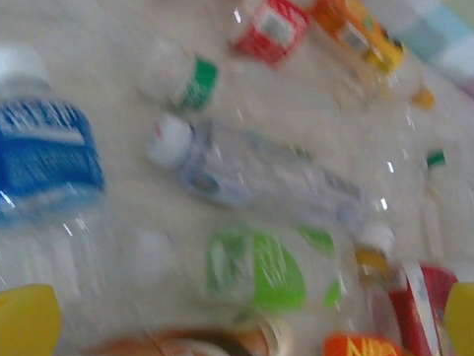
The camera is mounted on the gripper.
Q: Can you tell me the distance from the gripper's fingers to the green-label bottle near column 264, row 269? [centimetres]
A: 14.3 centimetres
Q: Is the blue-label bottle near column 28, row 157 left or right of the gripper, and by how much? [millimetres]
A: left by 101 millimetres
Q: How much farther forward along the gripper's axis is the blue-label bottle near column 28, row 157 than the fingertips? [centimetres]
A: 9.0 centimetres
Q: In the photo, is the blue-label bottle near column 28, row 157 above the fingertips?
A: yes
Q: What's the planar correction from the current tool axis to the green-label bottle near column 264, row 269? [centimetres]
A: right by 0.9 centimetres and down by 9.0 centimetres
